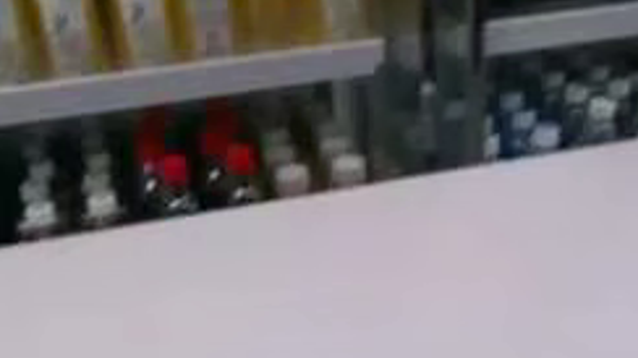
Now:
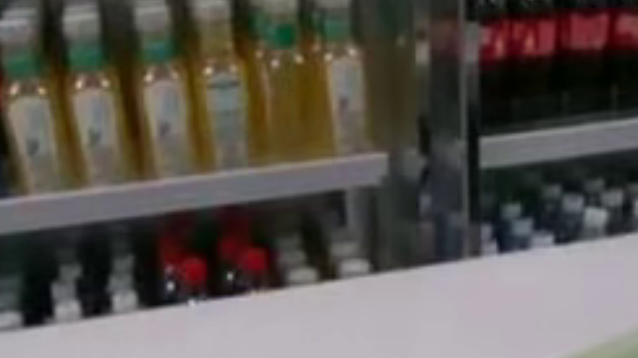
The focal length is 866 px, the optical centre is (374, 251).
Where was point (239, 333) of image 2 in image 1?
[241, 255]
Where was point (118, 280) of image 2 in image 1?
[94, 180]
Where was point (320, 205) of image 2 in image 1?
[309, 95]
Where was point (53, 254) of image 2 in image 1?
[21, 153]
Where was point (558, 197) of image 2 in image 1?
[561, 86]
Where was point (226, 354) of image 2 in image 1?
[227, 281]
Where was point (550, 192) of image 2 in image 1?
[552, 80]
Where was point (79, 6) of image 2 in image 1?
out of view
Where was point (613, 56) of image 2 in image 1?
out of view
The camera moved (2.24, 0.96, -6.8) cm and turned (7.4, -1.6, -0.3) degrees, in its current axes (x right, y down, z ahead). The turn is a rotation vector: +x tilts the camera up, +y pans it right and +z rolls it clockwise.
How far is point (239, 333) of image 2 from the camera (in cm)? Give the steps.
Match in image 1: (241, 255)
Lens distortion: small
With the camera's turn undone = (241, 255) rotated by (-7.4, 1.6, 0.3) degrees = (264, 367)
Parallax in y = 367 - 333 = 34 px
Pixels from centre = 367 - 251 = 116 px
Depth = (focal length · move down - pixels from centre · move ahead) / parallax = (866 · 0.96 - 116 · (-6.8)) / 34 = (831.36 - (-788.8)) / 34 = 1620.16 / 34 = 47.7 cm
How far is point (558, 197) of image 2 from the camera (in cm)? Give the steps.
Match in image 1: (561, 86)
Lens distortion: small
With the camera's turn undone = (561, 86) rotated by (-7.4, 1.6, 0.3) degrees = (584, 200)
Parallax in x = 584 - 558 = 26 px
Pixels from centre = 584 - 374 = 210 px
Depth = (focal length · move right - pixels from centre · move ahead) / parallax = (866 · 2.24 - 210 · (-6.8)) / 26 = (1939.84 - (-1428)) / 26 = 3367.84 / 26 = 129.5 cm
